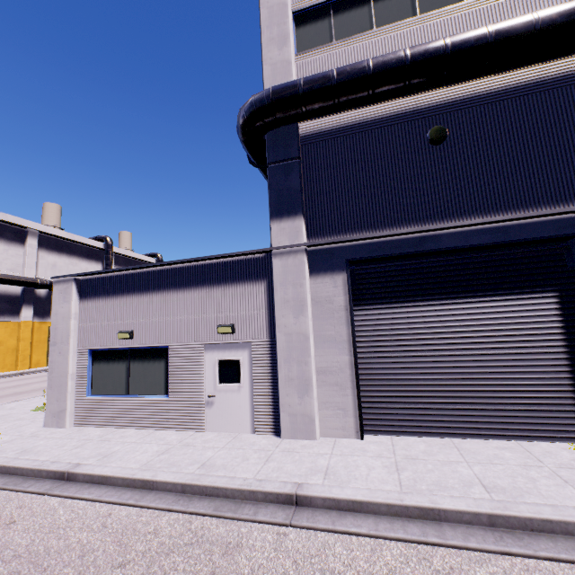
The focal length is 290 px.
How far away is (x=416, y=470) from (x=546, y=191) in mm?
6667

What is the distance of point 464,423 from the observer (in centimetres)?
665

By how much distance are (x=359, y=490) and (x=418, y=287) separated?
185 inches

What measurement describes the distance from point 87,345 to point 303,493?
8.48m

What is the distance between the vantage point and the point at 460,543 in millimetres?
3809

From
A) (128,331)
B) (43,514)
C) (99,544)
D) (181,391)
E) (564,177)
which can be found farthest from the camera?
(128,331)

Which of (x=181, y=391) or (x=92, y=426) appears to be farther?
(x=92, y=426)

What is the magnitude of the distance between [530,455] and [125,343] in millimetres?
10623

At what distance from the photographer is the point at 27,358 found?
29875 mm

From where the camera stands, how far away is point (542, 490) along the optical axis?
4.53 meters

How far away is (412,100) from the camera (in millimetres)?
7586

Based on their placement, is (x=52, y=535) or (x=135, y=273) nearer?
(x=52, y=535)

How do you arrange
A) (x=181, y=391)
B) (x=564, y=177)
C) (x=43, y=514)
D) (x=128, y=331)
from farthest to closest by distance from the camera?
1. (x=128, y=331)
2. (x=181, y=391)
3. (x=564, y=177)
4. (x=43, y=514)

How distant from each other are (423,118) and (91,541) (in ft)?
35.8

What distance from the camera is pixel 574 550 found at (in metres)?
3.59

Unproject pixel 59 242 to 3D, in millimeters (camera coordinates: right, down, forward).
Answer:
(-27454, -5469, 34656)

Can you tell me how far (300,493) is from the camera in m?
4.79

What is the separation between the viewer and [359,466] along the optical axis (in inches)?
220

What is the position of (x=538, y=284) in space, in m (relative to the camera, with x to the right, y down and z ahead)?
(5.76, -0.07, 6.59)

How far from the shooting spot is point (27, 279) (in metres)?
29.6

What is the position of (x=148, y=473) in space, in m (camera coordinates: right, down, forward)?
(-2.77, 3.72, 5.73)

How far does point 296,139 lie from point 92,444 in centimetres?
992

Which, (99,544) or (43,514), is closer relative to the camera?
(99,544)
